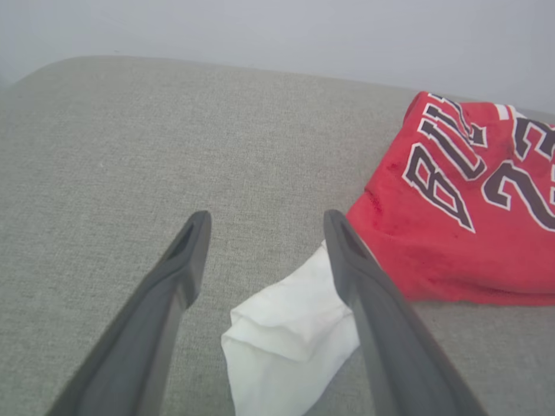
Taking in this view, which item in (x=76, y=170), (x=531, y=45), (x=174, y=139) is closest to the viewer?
(x=76, y=170)

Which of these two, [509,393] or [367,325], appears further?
[509,393]

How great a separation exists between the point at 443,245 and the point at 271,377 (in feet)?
0.406

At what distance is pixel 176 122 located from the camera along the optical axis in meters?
0.284

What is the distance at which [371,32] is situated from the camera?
508 mm

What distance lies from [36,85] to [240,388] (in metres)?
0.408

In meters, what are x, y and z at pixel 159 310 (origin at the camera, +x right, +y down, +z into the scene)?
(-0.028, 0.024, 0.067)

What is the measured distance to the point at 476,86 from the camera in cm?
56.7

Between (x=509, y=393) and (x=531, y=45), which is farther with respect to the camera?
(x=531, y=45)

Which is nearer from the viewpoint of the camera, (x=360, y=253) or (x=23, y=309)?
(x=360, y=253)

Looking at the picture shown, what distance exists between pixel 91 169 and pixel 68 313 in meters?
0.120

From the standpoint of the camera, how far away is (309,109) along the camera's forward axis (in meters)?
0.327

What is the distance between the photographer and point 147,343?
0.202ft

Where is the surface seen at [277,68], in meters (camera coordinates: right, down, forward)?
(-0.001, -0.279, 0.563)

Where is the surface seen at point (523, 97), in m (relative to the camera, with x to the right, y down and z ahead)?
(0.515, -0.232, 0.575)

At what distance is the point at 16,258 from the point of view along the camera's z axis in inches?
7.10

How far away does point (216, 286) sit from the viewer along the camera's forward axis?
18.3cm

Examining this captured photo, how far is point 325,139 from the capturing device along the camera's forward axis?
28.7 cm

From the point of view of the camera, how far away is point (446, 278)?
172mm

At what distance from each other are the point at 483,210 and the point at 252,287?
0.568 feet

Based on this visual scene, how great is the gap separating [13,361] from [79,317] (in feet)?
0.121

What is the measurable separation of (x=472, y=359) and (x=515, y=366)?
2.9 cm

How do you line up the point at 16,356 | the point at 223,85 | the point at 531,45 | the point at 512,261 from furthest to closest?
the point at 531,45
the point at 223,85
the point at 512,261
the point at 16,356
